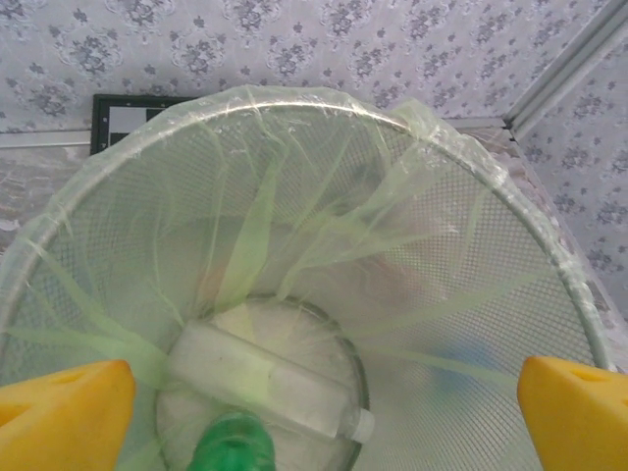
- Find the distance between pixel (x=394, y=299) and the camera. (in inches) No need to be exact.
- About 13 inches.
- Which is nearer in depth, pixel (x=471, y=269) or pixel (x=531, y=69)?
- Pixel (x=471, y=269).
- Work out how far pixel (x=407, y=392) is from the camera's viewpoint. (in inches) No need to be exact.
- About 13 inches.
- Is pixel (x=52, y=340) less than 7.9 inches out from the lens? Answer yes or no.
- Yes.
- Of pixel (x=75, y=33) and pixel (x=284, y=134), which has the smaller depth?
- Pixel (x=284, y=134).
